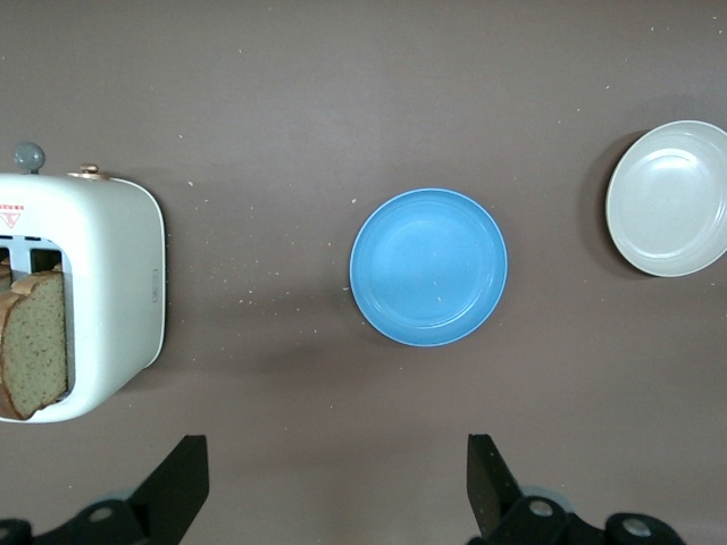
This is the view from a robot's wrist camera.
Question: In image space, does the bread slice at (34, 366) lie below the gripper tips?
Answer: No.

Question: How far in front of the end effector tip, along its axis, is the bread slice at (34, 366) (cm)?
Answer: Approximately 18.1 cm.

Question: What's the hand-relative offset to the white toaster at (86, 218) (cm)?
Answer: Head 22.9 cm left, 9.4 cm up and 21.7 cm forward.

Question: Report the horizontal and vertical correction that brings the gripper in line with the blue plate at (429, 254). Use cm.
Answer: It needs 8.9 cm right and 5.6 cm up.

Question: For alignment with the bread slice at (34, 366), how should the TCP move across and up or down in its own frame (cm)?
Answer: In the tool frame, pointing the fingers straight at the bread slice at (34, 366) calls for a shift of 25.5 cm left and 2.5 cm down.

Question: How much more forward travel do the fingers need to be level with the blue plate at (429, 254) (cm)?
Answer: The blue plate at (429, 254): 40.2 cm.

